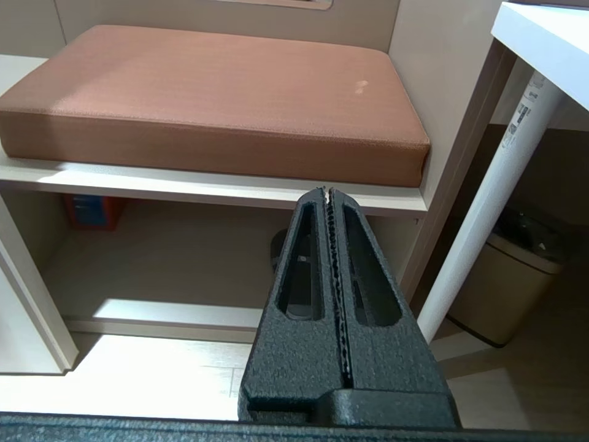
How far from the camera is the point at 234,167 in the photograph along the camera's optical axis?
25.07 inches

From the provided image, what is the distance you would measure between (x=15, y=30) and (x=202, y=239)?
65.5 centimetres

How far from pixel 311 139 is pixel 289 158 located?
0.152 feet

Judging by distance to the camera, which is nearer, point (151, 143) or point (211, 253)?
point (151, 143)

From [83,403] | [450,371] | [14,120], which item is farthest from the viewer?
[450,371]

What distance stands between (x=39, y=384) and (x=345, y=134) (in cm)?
76.5

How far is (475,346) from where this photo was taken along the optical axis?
92.4 cm

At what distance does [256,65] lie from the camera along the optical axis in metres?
0.771

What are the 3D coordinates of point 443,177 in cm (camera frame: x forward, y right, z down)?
(58.3, 21.7, -6.4)

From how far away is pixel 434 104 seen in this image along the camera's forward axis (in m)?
0.624

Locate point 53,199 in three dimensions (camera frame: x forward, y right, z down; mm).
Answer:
(916, -568, -51)

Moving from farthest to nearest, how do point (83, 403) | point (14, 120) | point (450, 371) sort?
point (450, 371) > point (83, 403) > point (14, 120)

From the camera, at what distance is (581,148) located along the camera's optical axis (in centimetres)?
106.6

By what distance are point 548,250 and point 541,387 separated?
1.078 ft

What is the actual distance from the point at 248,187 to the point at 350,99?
24.5 cm

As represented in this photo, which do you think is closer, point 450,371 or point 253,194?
point 253,194

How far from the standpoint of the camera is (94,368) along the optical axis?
2.649 feet

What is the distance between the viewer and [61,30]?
908mm

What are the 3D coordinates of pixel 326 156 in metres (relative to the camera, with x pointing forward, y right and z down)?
(0.626, 0.049, -0.101)

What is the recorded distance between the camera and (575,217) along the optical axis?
1.212m

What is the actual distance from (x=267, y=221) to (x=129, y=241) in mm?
355

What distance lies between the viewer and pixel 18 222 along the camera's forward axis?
0.784 metres

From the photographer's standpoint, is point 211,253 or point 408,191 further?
point 211,253
